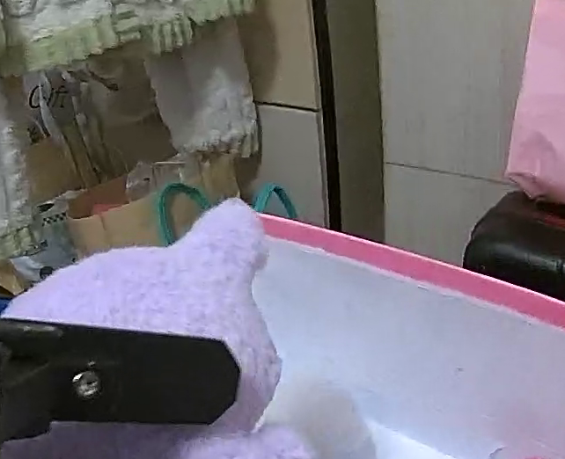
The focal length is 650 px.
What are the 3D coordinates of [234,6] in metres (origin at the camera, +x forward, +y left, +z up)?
(1.052, 0.069, 0.373)

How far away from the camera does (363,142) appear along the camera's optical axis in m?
1.225

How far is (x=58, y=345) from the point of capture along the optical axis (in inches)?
4.03

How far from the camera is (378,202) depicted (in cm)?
124.9

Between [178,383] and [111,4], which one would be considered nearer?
[178,383]

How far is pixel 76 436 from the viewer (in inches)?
5.08

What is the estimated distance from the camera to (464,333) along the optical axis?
0.282 meters

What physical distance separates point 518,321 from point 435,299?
40 millimetres

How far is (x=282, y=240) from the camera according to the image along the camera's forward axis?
32.5cm

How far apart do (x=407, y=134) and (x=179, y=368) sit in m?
0.944

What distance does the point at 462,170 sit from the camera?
998 mm

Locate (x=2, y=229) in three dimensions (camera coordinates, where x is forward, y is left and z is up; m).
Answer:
(0.983, 0.441, 0.009)

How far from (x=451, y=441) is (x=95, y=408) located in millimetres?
245

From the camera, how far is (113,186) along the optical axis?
4.160 ft

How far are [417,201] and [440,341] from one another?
792 millimetres

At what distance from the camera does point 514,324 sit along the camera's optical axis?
264 millimetres

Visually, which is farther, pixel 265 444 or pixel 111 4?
pixel 111 4

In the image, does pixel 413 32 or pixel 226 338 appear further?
pixel 413 32

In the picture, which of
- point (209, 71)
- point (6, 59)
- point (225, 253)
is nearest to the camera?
point (225, 253)

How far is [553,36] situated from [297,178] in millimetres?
649

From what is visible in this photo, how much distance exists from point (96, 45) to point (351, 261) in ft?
2.456

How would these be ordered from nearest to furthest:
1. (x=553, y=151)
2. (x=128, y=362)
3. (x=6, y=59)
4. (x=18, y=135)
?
(x=128, y=362), (x=553, y=151), (x=6, y=59), (x=18, y=135)

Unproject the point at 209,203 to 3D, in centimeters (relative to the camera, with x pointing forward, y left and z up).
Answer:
(116.7, 12.9, 4.7)
